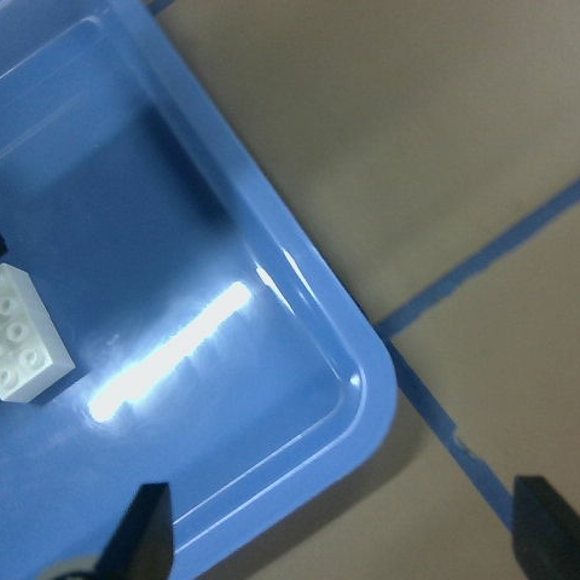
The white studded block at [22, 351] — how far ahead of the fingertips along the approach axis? approx. 5.4 inches
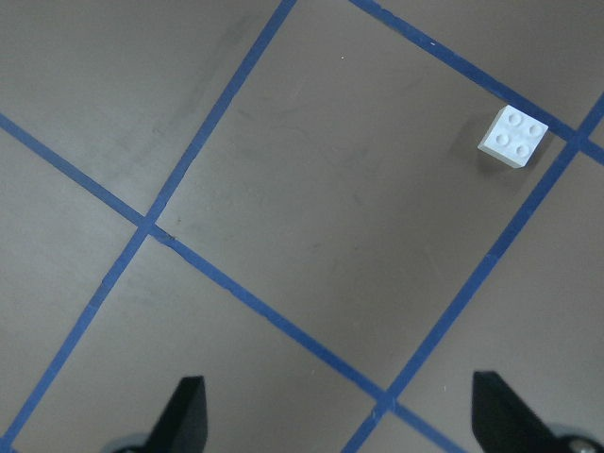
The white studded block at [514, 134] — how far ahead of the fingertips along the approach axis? approx. 6.2 inches
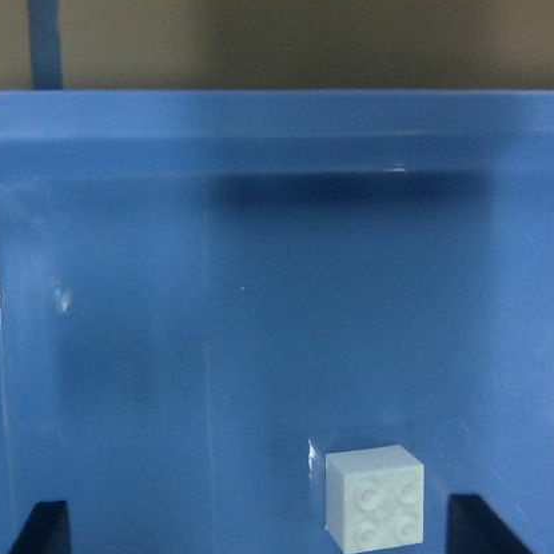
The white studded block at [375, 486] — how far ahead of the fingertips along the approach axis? approx. 2.6 inches
